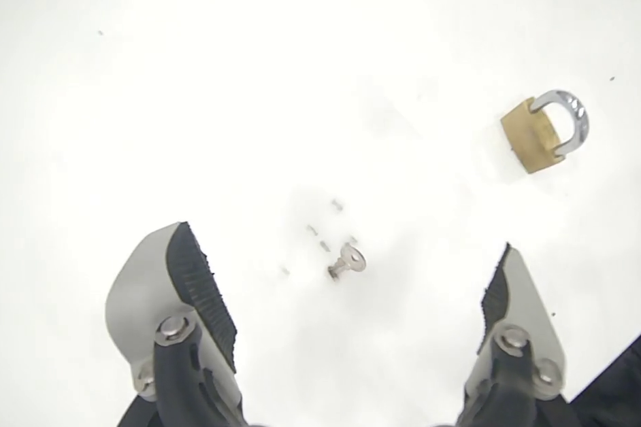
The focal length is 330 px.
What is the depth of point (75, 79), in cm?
21.7
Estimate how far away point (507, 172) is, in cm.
23.2
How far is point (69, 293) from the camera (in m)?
0.219
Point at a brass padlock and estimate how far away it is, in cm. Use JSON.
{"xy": [530, 132], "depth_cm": 20.7}
